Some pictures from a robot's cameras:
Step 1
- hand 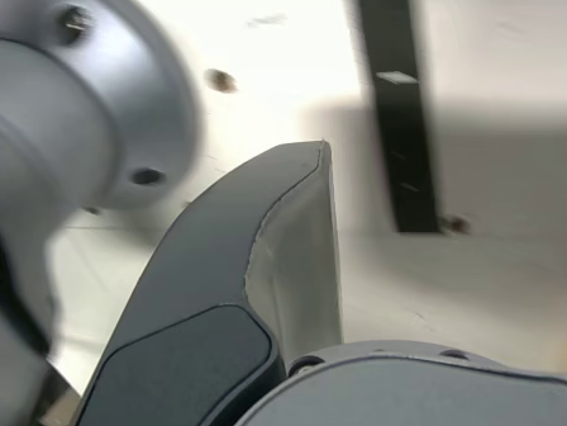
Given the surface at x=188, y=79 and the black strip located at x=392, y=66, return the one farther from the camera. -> the surface at x=188, y=79
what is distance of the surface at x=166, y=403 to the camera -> ~66 millimeters
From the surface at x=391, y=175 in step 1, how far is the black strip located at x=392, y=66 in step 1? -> ~43 millimeters
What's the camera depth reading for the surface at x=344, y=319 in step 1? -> ~246 millimeters
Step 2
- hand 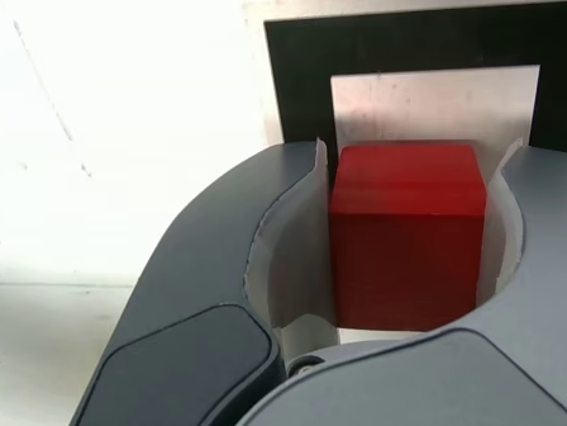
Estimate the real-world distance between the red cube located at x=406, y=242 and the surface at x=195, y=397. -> ~71 millimeters
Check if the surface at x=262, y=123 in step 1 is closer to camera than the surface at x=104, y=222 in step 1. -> yes
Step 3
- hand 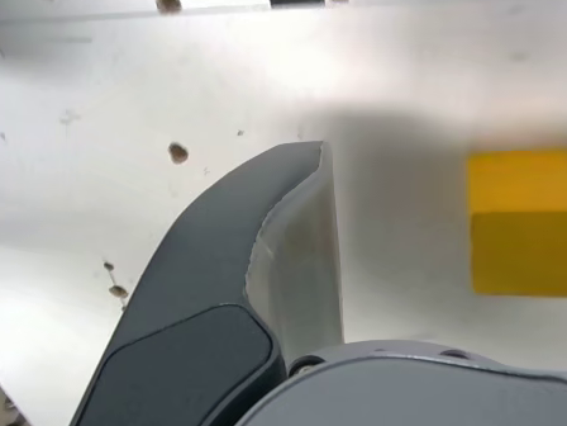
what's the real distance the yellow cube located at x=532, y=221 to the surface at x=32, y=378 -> ~390 millimeters
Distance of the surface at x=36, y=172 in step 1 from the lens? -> ~150 millimeters
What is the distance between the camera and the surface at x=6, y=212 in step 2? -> ~211 millimeters
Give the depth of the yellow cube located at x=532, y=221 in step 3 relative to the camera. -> ~157 millimeters
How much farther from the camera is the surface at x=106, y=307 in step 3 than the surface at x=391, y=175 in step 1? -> 137 millimeters
